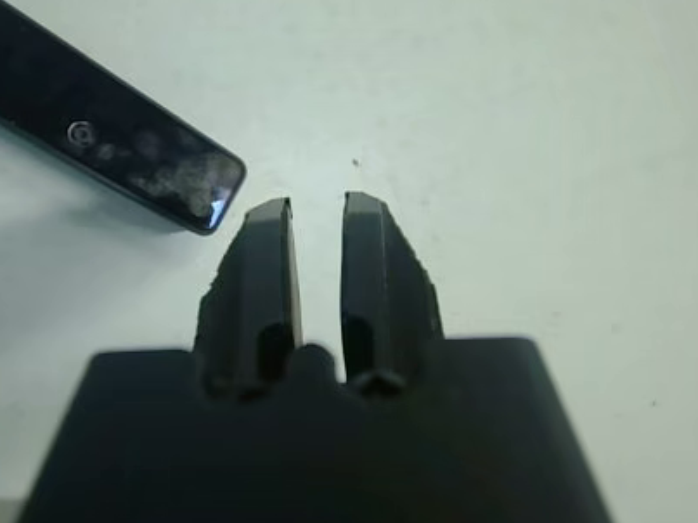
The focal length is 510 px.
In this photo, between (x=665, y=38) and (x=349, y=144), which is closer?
(x=349, y=144)

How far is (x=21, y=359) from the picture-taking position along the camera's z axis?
0.142 meters

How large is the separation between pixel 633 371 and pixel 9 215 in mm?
332

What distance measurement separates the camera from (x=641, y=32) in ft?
1.003

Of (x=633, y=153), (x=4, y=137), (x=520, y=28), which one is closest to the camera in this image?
(x=4, y=137)

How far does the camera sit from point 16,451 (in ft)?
0.470

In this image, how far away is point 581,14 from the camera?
10.70 inches

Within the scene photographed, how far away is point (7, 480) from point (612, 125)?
1.048 feet

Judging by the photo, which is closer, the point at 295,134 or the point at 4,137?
the point at 4,137

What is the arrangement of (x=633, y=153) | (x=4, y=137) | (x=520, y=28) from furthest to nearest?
(x=633, y=153), (x=520, y=28), (x=4, y=137)

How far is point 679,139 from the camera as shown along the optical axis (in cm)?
33.8

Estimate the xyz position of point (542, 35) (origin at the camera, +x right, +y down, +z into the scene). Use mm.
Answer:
(97, -113, 256)

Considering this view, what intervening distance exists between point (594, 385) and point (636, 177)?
12.5cm

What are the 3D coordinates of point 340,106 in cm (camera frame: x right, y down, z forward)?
(-0.3, -5.9, 19.3)

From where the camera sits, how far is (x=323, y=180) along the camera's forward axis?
0.191m

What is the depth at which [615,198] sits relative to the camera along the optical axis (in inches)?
11.86

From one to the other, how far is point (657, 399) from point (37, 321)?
353 mm

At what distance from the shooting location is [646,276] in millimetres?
324

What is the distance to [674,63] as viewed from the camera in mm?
329

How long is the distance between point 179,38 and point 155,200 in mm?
54

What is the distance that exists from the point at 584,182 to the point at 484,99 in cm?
8.7

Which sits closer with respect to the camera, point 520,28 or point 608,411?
point 520,28

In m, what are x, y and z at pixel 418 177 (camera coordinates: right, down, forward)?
(0.029, -0.036, 0.217)
